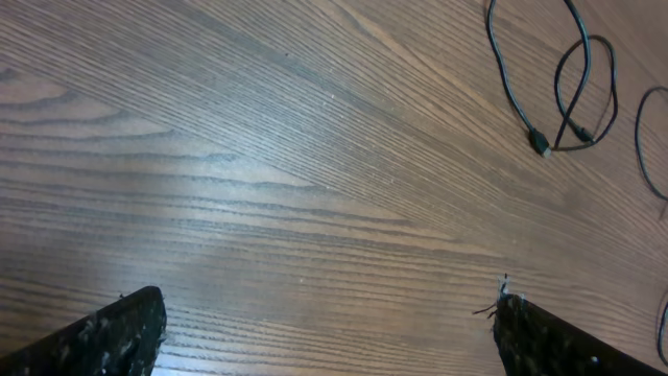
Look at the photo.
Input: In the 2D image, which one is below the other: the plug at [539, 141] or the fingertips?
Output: In the 2D image, the fingertips are below the plug at [539, 141].
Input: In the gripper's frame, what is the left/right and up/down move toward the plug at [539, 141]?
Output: Move the gripper 25 cm right and 6 cm down.
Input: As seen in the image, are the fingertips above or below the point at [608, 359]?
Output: The fingertips appear above the point at [608, 359] in the image.
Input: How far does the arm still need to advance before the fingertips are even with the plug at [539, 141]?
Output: Something like 33 cm.
